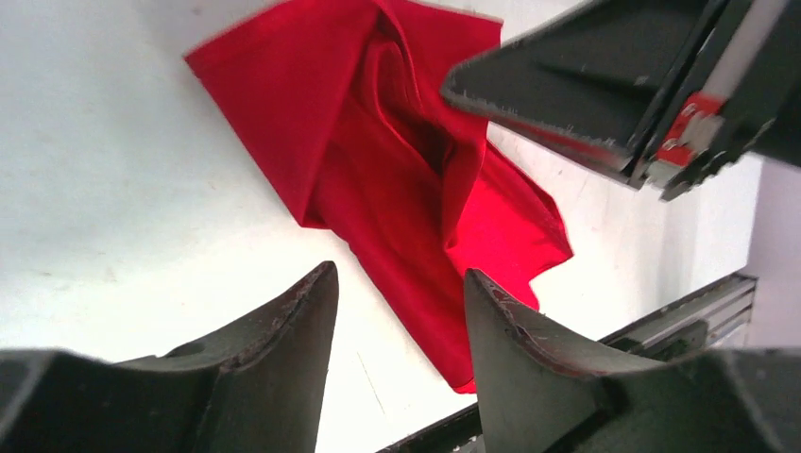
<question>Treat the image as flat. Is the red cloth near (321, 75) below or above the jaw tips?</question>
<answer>above</answer>
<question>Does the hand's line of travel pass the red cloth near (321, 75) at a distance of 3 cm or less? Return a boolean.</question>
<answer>false</answer>
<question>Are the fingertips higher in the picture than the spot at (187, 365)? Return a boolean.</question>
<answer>true</answer>
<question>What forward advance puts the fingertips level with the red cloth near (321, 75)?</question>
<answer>~0.087 m</answer>
